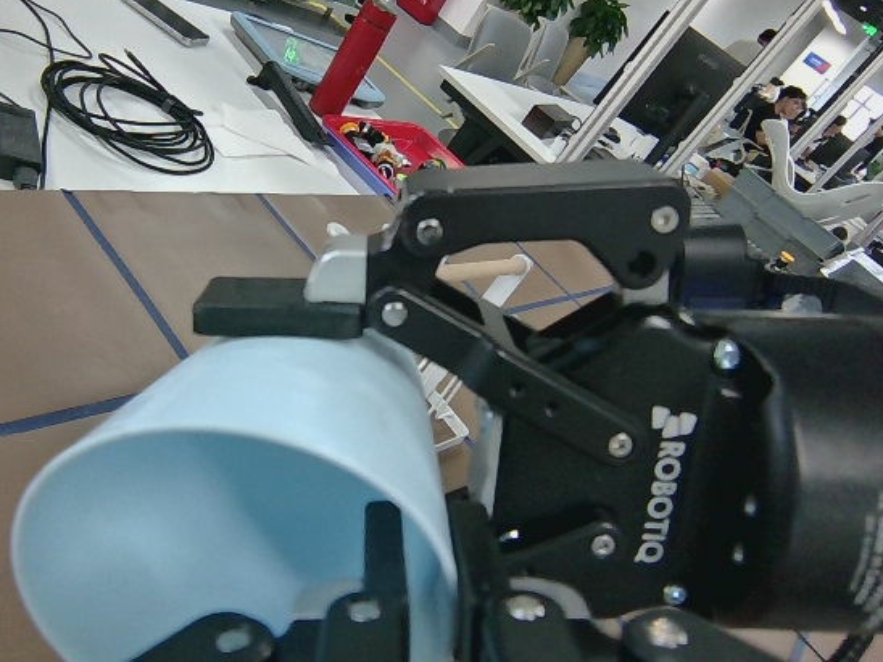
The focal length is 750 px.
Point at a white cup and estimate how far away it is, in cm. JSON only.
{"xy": [218, 496], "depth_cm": 19.0}
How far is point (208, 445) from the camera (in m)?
0.19
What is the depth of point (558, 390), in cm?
16.1
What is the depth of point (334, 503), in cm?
19.4
